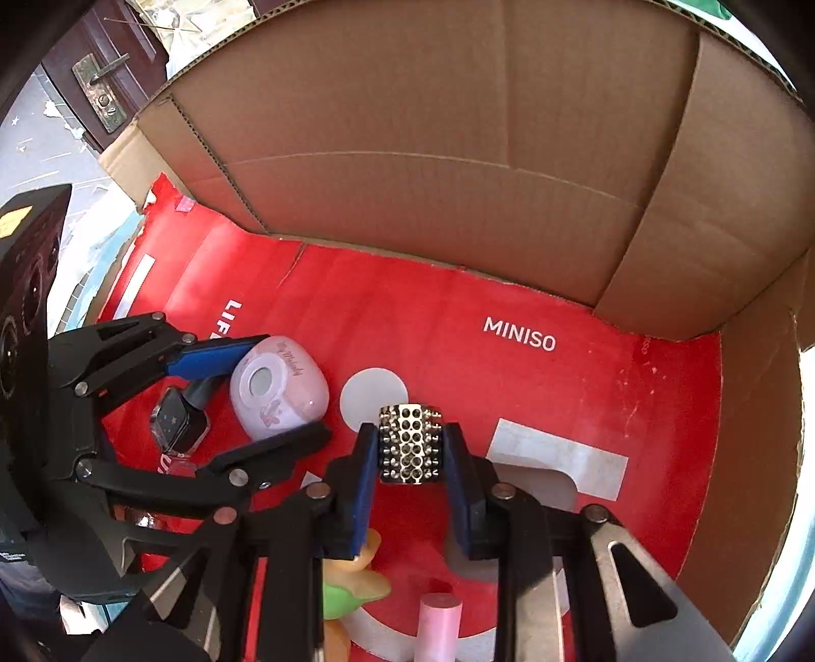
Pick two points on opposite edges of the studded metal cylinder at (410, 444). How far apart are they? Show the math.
Real size ≈ 3.1 cm
Endpoints: (410, 403), (410, 485)
Size in the image = 485 − 403 = 82 px
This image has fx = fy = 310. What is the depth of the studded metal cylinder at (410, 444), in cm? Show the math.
Distance = focal length × real size / size in the image = 310 × 3.1 / 82 = 11.7 cm
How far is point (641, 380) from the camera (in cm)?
11.8
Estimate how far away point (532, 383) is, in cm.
13.1
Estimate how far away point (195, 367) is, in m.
0.126
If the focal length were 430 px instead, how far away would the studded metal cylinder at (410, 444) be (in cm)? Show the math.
Distance = focal length × real size / size in the image = 430 × 3.1 / 82 = 16.3 cm
